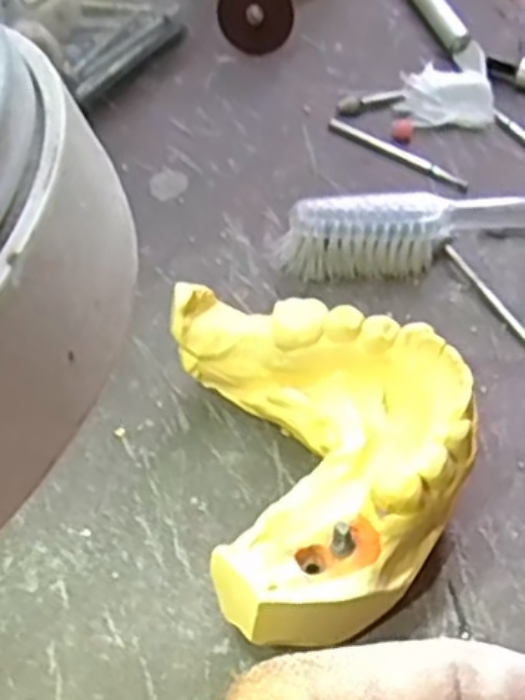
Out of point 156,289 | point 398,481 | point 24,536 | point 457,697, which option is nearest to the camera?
point 457,697

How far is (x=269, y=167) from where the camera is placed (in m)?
0.257

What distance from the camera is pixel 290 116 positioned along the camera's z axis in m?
0.271

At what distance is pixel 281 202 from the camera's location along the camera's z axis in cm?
24.9

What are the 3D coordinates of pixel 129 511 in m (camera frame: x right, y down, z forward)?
(-0.028, 0.034, 0.190)

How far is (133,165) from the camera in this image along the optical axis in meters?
0.254

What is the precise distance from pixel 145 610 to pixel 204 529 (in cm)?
2.1

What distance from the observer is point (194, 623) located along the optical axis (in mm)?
176

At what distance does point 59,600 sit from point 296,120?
0.156 metres

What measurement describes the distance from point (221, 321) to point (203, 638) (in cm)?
6.5

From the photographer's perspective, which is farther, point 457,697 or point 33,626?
point 33,626

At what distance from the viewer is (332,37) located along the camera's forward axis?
295 millimetres

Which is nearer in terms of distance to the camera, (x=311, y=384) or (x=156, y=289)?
(x=311, y=384)

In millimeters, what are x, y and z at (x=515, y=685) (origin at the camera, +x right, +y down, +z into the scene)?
(31, 41, 110)

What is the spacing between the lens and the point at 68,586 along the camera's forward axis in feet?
0.588

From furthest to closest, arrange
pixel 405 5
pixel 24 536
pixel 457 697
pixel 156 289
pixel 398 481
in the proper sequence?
1. pixel 405 5
2. pixel 156 289
3. pixel 24 536
4. pixel 398 481
5. pixel 457 697

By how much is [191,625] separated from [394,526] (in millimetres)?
45

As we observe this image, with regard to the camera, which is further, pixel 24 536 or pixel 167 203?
pixel 167 203

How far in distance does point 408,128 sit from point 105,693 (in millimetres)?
177

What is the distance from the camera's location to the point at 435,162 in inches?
10.19

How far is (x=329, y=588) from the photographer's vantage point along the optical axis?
0.517 feet

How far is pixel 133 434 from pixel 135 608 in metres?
0.041

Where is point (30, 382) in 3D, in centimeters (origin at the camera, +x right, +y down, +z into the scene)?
(-1.7, 0.2, 6.5)
